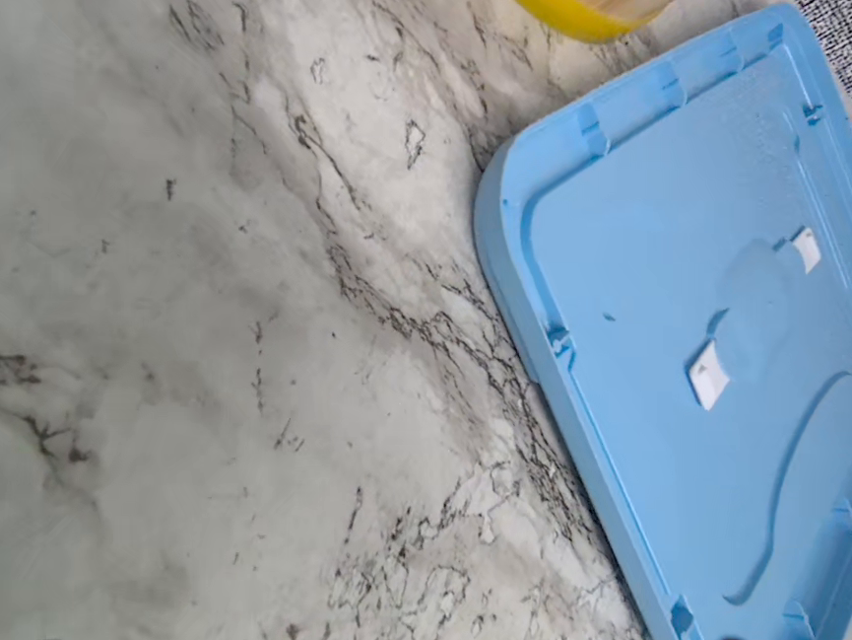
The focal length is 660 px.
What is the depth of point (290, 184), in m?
0.186
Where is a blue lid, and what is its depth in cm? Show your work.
Position in the image: (683, 228)
Opposite edges: (617, 79), (851, 613)
Size in pixels = √((851 - 617)² + (613 - 79)²) = 583 px
Actual size ≈ 24.7 cm
Depth = focal length × actual size / size in pixels = 660 × 24.7 / 583 = 28.0 cm
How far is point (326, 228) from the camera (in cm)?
19.1
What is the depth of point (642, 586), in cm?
22.6
